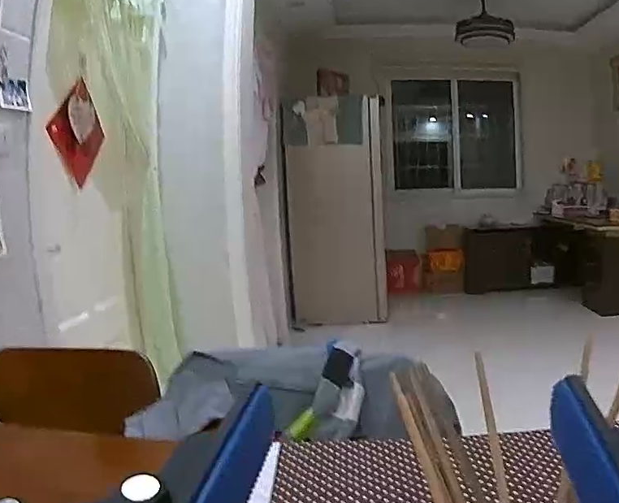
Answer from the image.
How much is the distance from the chair at pixel (73, 387) to point (70, 418) (feet)? Digits only.
0.2

Calculate the distance from point (80, 28) to point (440, 266). (Unit: feet) Digits only.
12.6

Give me the depth of point (80, 28). (Unit: feet) Digits only.
5.2

Which one is farther, camera-wise: the chair at pixel (73, 387) or point (496, 32)?
point (496, 32)

How far away does point (70, 418) sit from the point where this was shot (feet)? Digits only.
2.8

Need depth of point (408, 501) from the camera. (Unit: feet) Digits only.
1.7

What's the depth of point (440, 266) in this frame (feet)? Digits only.
15.2

